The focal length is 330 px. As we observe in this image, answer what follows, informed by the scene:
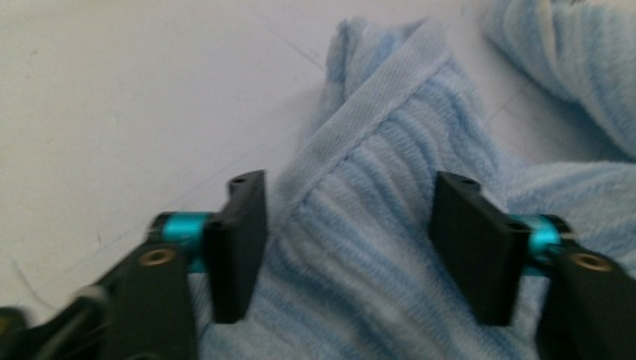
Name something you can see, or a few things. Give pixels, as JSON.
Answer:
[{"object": "flat hem band", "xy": [360, 128]}]

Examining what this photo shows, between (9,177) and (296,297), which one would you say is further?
(9,177)

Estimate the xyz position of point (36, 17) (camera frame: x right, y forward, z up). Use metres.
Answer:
(-0.150, 0.173, 0.087)

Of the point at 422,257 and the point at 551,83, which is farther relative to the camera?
the point at 551,83

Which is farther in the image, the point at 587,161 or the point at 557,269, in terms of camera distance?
the point at 587,161

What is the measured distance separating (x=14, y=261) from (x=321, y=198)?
0.10 meters

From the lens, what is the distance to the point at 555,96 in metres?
0.18

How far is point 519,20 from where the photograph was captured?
176 mm

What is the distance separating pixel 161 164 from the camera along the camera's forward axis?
0.13 m

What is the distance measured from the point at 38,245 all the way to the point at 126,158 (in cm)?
4.1

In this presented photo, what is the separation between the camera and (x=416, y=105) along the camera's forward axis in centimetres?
9.7

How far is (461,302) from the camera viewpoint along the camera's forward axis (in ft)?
0.29

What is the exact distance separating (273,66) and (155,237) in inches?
4.75

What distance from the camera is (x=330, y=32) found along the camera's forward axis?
190mm

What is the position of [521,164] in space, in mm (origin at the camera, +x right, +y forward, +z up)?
(86, 137, 7)

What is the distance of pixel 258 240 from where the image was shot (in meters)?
0.09

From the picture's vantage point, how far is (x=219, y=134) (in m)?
0.14

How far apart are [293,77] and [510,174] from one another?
0.11 metres
